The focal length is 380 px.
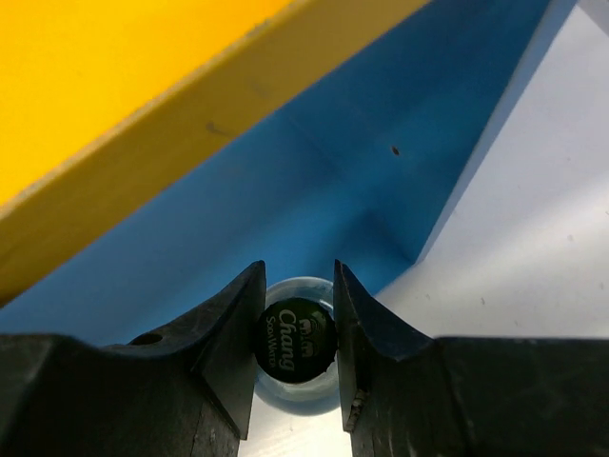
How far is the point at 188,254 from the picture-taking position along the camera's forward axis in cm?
31.4

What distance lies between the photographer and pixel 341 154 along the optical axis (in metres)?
0.280

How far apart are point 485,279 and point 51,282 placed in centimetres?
36.1

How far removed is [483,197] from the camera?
1.001ft

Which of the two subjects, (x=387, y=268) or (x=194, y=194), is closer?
(x=387, y=268)

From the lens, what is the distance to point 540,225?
293mm

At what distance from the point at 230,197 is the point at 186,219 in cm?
4.3

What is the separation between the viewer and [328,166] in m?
0.321

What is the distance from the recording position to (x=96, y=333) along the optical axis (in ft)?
0.990

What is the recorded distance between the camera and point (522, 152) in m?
0.313

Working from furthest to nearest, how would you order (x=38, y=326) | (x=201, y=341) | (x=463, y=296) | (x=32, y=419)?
(x=38, y=326), (x=463, y=296), (x=201, y=341), (x=32, y=419)

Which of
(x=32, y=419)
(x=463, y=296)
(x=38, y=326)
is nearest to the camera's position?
(x=32, y=419)

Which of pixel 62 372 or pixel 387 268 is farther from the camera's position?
pixel 387 268

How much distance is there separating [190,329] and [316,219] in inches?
9.07

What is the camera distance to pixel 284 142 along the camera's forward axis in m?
0.335

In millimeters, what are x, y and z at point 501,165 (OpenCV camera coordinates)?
(159, -52, 312)

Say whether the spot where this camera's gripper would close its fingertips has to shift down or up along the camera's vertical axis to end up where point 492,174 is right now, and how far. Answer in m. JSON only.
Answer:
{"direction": "up", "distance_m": 0.062}

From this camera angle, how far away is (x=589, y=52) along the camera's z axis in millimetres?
336

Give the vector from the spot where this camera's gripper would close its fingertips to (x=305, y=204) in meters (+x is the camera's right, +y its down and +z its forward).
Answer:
(0.000, -0.037, 0.165)

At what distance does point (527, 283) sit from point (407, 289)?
0.090 metres

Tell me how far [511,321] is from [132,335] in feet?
0.958

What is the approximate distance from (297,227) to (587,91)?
280 mm

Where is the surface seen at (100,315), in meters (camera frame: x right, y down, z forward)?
(-0.175, 0.073, 0.306)

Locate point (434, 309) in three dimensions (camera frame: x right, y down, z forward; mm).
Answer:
(92, 63, 283)

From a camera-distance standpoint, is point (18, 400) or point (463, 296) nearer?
point (18, 400)

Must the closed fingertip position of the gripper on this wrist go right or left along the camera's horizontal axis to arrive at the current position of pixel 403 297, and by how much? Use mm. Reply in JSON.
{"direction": "right", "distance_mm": 76}

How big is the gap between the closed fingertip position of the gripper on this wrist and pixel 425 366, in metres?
0.118
